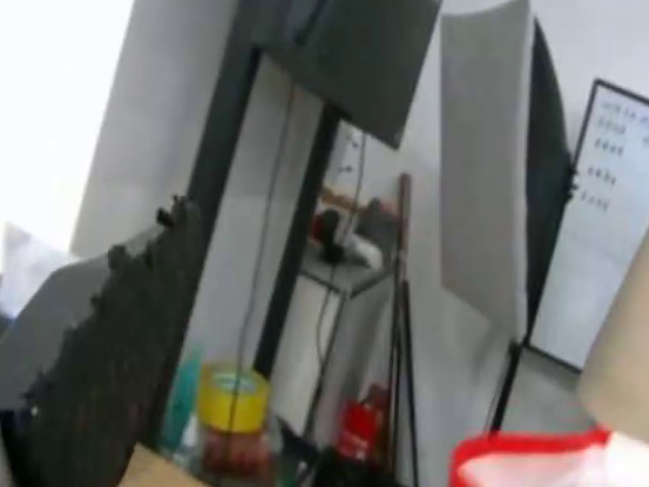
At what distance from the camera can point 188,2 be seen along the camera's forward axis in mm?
853

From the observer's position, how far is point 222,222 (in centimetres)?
106.9

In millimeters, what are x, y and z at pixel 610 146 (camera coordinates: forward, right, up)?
(2361, 1251, 319)

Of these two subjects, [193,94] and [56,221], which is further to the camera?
[193,94]

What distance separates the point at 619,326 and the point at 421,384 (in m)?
2.126

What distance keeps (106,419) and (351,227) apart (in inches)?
93.89

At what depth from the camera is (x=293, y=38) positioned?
70.4cm

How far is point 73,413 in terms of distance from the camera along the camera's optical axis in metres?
0.087

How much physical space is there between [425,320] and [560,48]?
47.63 inches

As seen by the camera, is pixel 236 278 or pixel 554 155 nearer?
pixel 236 278

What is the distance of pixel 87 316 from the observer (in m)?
0.092

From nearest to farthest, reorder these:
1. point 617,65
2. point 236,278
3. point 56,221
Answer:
point 56,221 < point 236,278 < point 617,65

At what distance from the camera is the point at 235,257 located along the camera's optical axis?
1167 mm

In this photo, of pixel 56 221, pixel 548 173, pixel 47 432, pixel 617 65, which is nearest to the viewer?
pixel 47 432

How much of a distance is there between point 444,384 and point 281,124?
198.7 cm

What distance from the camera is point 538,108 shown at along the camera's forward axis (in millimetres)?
1497

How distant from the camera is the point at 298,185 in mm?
1396

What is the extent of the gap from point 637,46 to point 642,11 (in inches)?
4.94

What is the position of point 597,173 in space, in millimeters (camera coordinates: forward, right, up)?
(2390, 1204, 232)

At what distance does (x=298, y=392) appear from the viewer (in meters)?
2.004

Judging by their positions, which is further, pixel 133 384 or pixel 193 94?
pixel 193 94

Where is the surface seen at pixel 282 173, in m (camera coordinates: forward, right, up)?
(1.276, -0.091, 0.117)

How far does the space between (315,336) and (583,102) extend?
62.43 inches
